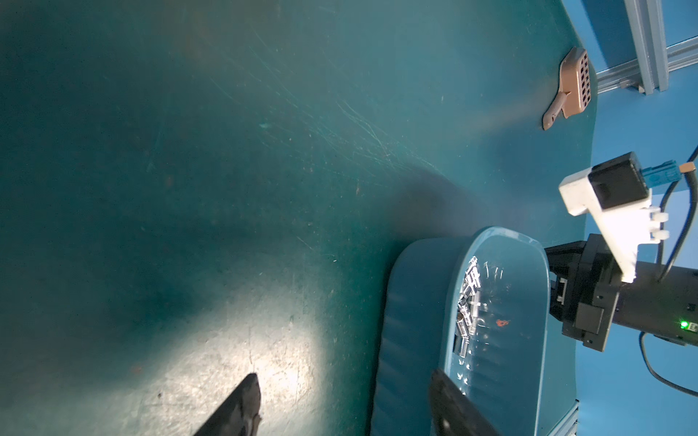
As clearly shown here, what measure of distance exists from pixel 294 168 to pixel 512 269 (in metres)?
0.22

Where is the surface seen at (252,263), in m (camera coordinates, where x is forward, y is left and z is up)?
(0.129, 0.049, -0.018)

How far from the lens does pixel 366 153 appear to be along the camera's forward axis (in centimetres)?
17.0

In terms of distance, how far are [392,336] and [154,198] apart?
15.3 centimetres

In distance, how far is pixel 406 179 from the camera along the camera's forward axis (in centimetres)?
19.4

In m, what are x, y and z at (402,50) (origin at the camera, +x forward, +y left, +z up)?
(0.186, -0.043, 0.126)

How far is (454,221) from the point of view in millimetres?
237

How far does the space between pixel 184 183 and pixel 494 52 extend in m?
0.33

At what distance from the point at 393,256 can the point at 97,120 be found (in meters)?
0.17

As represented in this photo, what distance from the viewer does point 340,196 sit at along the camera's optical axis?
0.523 feet

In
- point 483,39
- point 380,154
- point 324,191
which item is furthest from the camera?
point 483,39

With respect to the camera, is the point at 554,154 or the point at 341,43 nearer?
the point at 341,43

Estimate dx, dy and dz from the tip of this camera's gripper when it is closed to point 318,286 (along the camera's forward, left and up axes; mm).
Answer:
(57, 17, 15)

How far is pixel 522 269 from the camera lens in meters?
0.22

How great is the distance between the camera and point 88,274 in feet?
0.31

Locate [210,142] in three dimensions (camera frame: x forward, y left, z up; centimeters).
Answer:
(11.6, 6.4, 3.7)

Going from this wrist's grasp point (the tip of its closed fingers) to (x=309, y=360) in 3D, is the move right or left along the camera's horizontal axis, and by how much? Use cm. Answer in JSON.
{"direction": "left", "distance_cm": 2.2}

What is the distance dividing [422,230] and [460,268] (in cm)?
7.6

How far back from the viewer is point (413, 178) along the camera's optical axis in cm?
19.9

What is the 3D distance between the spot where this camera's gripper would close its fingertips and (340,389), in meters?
0.09

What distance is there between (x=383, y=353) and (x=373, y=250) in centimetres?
6.8

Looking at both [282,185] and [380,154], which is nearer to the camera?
[282,185]

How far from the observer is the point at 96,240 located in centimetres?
9.5

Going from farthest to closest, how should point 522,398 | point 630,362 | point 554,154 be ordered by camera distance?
point 630,362 > point 554,154 > point 522,398

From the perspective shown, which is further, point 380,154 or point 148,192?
point 380,154

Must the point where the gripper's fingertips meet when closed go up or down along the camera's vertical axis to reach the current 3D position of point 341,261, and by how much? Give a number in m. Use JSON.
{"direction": "up", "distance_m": 0.029}

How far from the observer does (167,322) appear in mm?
109
